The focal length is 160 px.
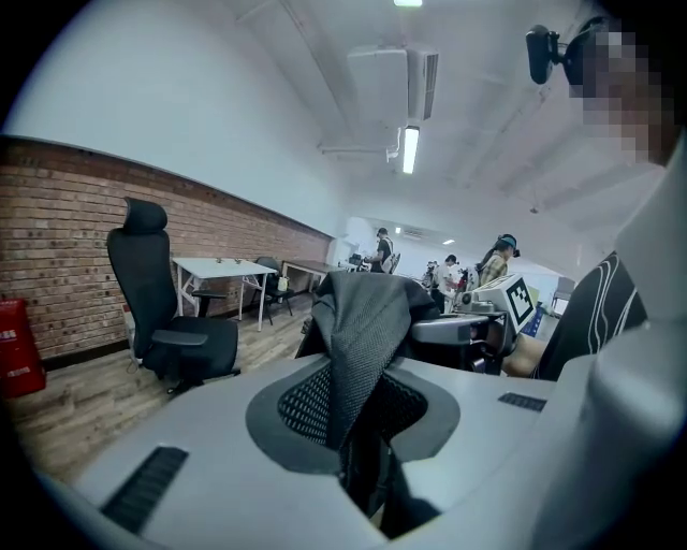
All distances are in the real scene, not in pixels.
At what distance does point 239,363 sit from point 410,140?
3.171 metres

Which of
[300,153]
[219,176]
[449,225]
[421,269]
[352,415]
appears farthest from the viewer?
[421,269]

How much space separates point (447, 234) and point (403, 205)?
4.031 feet

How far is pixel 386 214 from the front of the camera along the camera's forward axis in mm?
3632

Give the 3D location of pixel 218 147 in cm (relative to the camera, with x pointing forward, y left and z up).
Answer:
(95.8, 107.7, 108.6)

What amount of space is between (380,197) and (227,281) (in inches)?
139.65

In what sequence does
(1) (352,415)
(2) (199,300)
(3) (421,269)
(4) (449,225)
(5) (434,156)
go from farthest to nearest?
(3) (421,269) > (4) (449,225) > (5) (434,156) > (2) (199,300) > (1) (352,415)

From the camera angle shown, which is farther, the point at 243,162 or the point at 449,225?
the point at 449,225

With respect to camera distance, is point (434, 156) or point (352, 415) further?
point (434, 156)

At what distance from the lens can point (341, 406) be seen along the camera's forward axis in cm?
8.2

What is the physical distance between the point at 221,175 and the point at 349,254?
4.323 meters

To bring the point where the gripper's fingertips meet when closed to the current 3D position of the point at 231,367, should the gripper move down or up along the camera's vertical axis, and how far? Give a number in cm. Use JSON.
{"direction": "down", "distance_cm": 42.3}

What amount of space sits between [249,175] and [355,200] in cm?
286.3

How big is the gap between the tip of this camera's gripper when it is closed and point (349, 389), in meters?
0.031

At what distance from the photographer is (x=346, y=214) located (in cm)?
397.6

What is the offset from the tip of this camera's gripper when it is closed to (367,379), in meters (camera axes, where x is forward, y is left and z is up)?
(-0.026, -0.005, -0.008)

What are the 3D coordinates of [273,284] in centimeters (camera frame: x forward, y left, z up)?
(196.2, 90.7, -12.4)

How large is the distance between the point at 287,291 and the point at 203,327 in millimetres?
1269

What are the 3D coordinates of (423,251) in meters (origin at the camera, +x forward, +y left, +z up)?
(4.405, -2.294, 0.655)

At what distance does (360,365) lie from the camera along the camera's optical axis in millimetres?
87

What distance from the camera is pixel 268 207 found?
5.874 ft

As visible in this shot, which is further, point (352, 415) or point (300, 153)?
point (300, 153)

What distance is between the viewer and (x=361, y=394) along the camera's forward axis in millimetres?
82

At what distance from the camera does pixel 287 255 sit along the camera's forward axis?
2595 mm

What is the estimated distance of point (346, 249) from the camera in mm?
4916

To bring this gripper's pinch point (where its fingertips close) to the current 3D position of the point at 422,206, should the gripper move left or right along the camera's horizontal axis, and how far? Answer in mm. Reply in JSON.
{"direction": "right", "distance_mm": 1778}

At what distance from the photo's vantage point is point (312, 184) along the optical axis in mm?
2479
